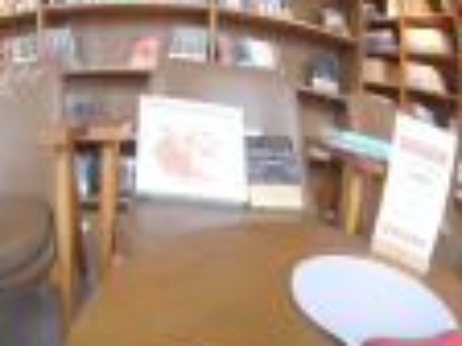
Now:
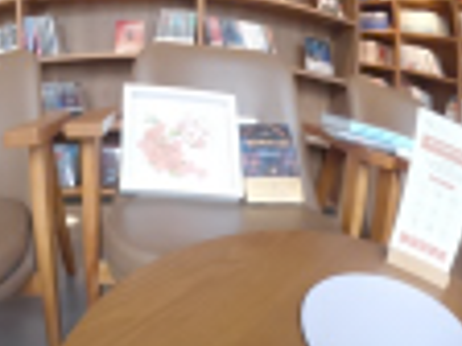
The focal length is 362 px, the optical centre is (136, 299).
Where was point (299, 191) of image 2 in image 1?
[298, 198]
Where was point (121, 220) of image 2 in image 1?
[135, 218]
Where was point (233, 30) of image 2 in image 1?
[242, 48]
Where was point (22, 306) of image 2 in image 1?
[35, 303]
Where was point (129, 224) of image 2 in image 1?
[143, 221]
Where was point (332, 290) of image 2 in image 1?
[319, 264]
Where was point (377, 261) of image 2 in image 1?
[363, 248]
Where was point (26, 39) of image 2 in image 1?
[47, 50]
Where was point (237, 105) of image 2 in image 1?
[243, 117]
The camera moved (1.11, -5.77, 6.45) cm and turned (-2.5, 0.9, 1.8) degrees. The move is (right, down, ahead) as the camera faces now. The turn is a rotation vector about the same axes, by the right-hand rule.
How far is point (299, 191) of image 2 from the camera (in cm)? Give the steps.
In image 1: (298, 198)
Lens distortion: too large to triangulate
Depth ≈ 81.6 cm
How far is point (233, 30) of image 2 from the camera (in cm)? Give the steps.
In image 1: (242, 48)
Lens distortion: too large to triangulate
Depth ≈ 135.8 cm
